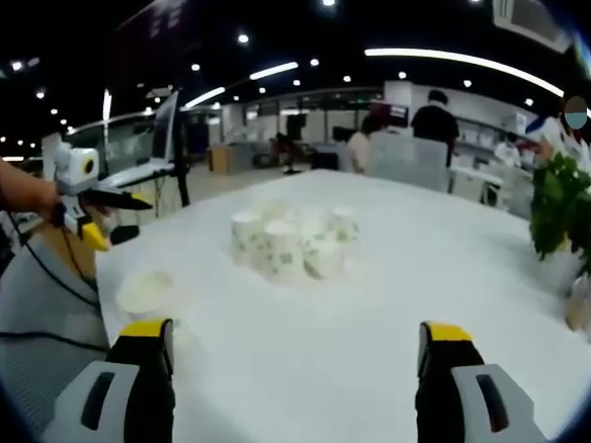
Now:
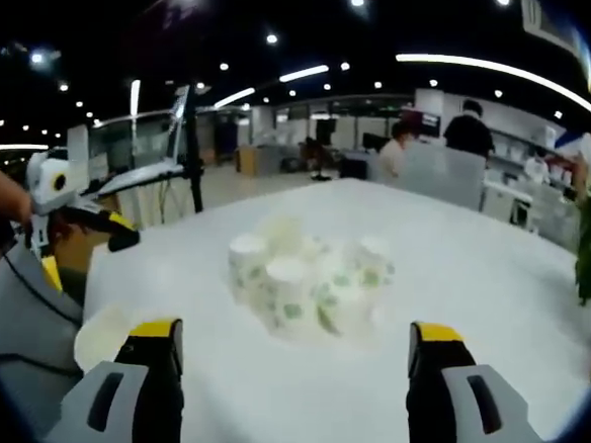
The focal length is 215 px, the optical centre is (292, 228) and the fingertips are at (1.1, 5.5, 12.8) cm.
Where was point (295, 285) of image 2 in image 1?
[287, 237]
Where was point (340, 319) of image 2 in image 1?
[321, 265]
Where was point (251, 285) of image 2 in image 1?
[251, 247]
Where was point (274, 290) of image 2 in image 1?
[271, 245]
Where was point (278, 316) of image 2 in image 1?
[275, 264]
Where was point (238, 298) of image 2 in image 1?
[239, 261]
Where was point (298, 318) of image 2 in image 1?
[290, 263]
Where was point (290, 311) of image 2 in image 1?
[284, 258]
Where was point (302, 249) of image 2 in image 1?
[287, 221]
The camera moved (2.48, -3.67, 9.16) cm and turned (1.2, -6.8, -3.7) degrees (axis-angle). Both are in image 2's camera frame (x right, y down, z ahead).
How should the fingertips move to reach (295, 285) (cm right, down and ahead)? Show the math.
Match in image 1: (287, 237)
Lens distortion: small
With the camera's turn undone = (287, 237) rotated by (-1.2, 6.8, 3.7) degrees = (312, 242)
Shift in y = 242 − 285 = -43 px
Pixels from centre = 242 − 228 = 14 px
Depth = (focal length × move down − pixels from centre × move ahead) ÷ shift = (215 × (-3.67) − 14 × 9.16) ÷ (-43) = (-789.05 − 128.24) ÷ (-43) = -917.29 ÷ (-43) = 21.3 cm
Right of the camera = (x − centre x) × depth ÷ focal length = (295 − 292) × 21.3 ÷ 215 = 0.3 cm
Down from the camera = (y − centre y) × depth ÷ focal length = (285 − 228) × 21.3 ÷ 215 = 5.6 cm
Offset = (right, down, depth) − fingertips = (0.3, 5.6, 21.3) − (1.1, 5.5, 12.8) = (-0.8, 0.1, 8.5) cm
Between the fingers? no
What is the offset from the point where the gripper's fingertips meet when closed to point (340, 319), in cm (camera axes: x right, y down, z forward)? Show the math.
Match in image 1: (321, 265)
Lens distortion: too large to triangulate
Depth ≈ 22.7 cm
Right of the camera ≈ 5.4 cm
Down from the camera ≈ 10.4 cm
Offset = (right, down, depth) − fingertips = (5.4, 10.4, 22.7) − (1.1, 5.5, 12.8) = (4.3, 4.9, 9.9) cm
Between the fingers? no
